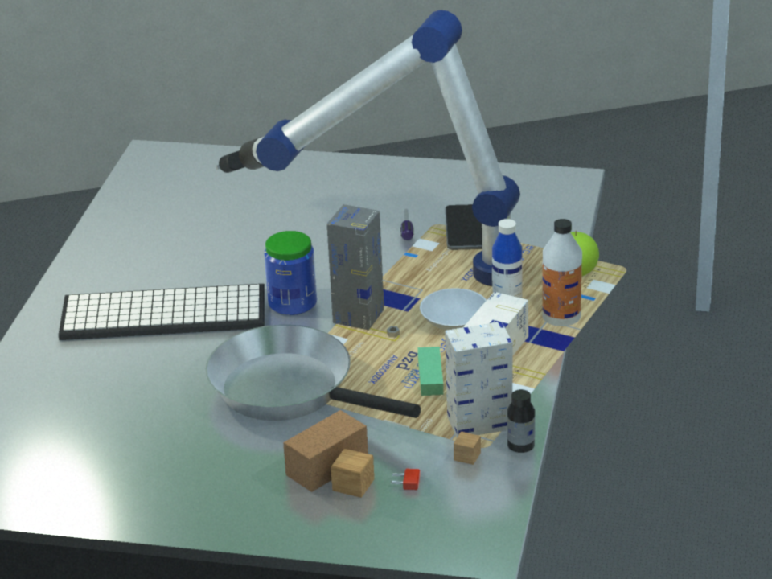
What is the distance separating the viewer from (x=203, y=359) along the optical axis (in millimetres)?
3302

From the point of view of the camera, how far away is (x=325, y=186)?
3.800 m

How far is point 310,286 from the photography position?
339.3cm

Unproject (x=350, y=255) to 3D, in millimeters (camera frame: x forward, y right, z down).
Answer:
(3290, -61, -58)

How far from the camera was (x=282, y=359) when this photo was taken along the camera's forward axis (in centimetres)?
328.8

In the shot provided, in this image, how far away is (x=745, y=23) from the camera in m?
5.891

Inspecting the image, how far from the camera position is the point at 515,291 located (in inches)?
132.90

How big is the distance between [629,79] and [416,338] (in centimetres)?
274.3

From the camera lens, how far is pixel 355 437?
3.008 m

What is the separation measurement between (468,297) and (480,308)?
13.4 cm

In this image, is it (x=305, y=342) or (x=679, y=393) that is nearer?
(x=305, y=342)

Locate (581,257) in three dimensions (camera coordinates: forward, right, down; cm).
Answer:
(329.8, 33.2, -5.4)

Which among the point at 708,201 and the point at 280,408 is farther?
the point at 708,201

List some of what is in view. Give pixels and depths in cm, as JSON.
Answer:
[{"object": "keyboard", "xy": [162, 311], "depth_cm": 341.0}, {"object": "box", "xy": [478, 378], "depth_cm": 303.3}]

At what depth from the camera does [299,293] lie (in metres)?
3.383

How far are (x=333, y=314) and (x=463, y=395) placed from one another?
0.411 m

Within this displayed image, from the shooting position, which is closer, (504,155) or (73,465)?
(73,465)

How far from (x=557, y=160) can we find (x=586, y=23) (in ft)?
1.417
